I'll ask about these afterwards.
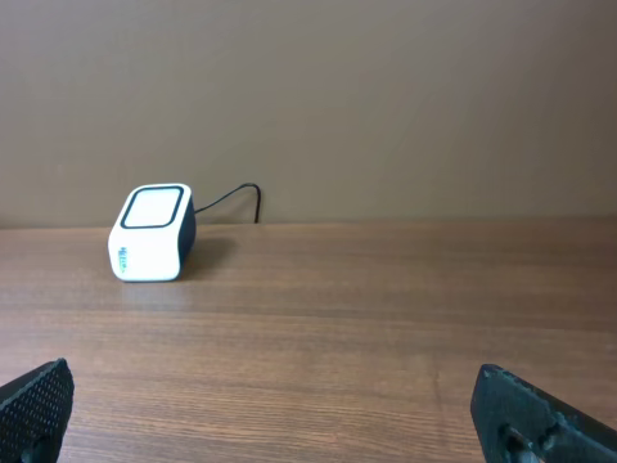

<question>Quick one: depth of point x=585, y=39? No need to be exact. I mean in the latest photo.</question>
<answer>Approx. 51 cm</answer>
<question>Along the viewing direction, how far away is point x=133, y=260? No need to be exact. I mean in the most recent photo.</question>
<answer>Approx. 49 cm</answer>
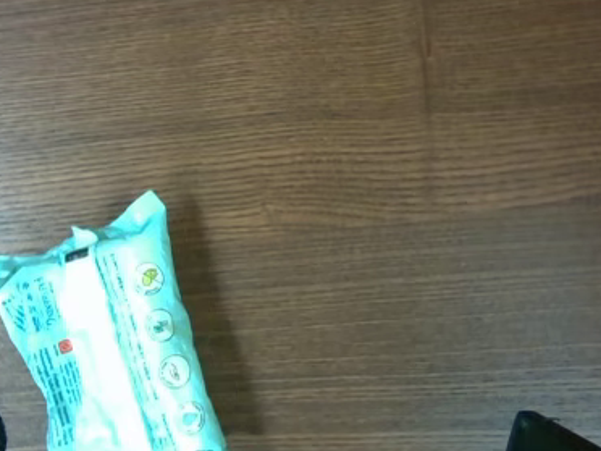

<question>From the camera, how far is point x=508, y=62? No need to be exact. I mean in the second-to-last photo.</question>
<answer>Approx. 53 cm</answer>
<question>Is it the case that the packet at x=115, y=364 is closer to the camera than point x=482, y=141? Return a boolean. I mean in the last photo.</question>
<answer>True</answer>
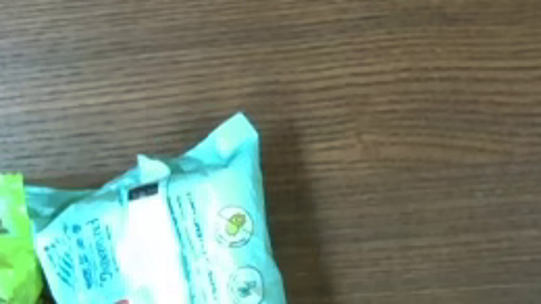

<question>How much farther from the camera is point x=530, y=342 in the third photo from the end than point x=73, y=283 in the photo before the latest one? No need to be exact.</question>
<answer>18 cm</answer>
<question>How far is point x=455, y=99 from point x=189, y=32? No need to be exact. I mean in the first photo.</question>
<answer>Approx. 36 cm</answer>
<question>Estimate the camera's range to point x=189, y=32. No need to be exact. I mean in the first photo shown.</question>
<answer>Approx. 53 cm</answer>
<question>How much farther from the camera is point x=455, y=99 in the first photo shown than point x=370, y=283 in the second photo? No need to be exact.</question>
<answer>32 cm</answer>
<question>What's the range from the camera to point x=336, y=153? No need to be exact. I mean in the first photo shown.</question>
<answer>Approx. 59 cm</answer>
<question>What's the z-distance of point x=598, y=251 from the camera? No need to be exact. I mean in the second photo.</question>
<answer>Approx. 24 cm</answer>
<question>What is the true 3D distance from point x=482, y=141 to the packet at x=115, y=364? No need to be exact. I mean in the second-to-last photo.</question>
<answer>Approx. 18 cm</answer>
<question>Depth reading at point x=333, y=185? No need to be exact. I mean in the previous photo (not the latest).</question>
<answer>Approx. 24 cm</answer>
